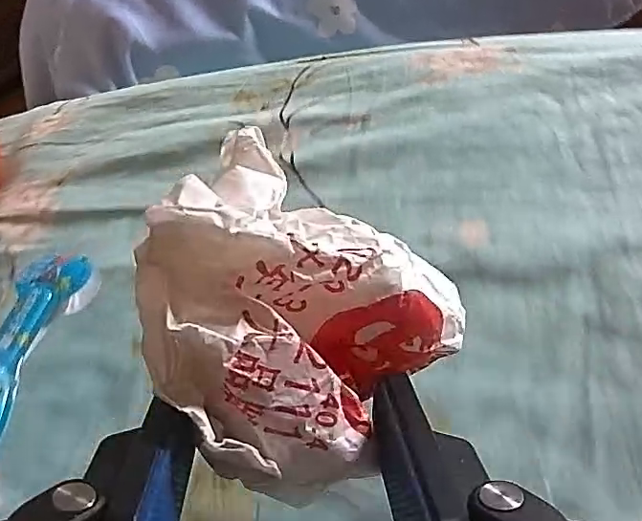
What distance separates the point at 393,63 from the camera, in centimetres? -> About 27.8 centimetres.
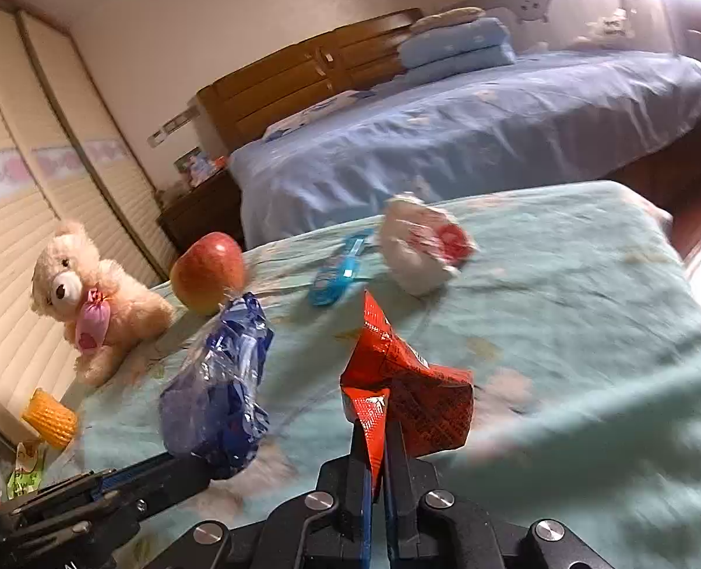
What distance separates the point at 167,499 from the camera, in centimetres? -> About 11.1 centimetres.
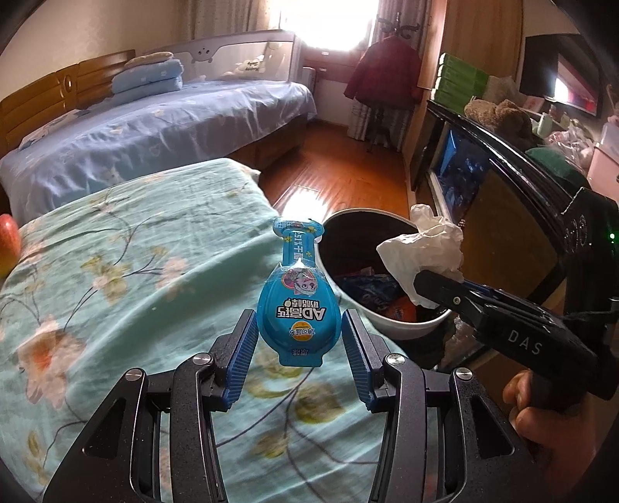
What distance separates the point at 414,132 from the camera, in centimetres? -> About 149.0 centimetres.
